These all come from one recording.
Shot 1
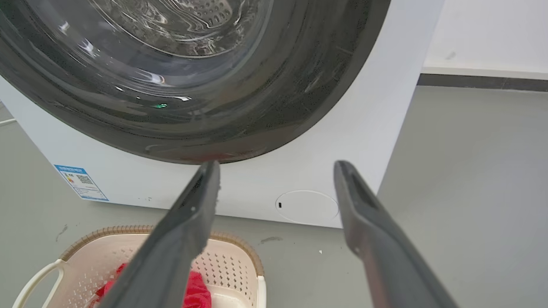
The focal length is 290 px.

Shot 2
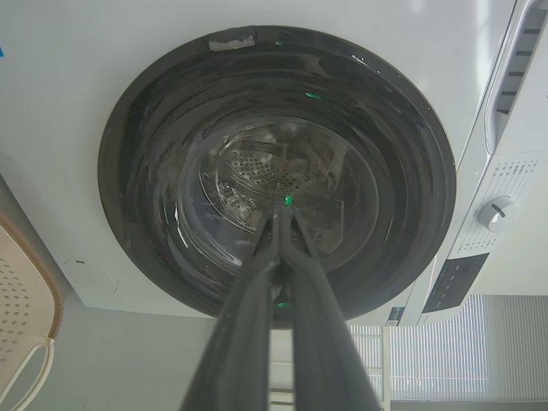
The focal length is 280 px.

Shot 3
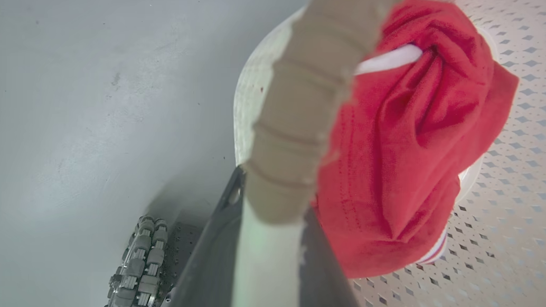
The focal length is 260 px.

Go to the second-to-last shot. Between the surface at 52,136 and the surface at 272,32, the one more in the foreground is the surface at 272,32.
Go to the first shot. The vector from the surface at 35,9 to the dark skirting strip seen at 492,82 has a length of 1137 mm.
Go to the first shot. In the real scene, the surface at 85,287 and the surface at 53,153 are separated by 256 mm, point to point.
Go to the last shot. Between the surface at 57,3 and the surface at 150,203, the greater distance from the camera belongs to the surface at 150,203.
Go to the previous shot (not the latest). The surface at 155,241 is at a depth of 450 mm.
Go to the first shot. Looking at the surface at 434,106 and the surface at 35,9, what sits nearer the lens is the surface at 35,9.
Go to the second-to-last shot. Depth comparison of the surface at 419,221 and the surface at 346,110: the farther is the surface at 419,221.
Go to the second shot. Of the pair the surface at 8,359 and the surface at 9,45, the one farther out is the surface at 8,359.
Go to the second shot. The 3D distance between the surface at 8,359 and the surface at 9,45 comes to 434 mm.
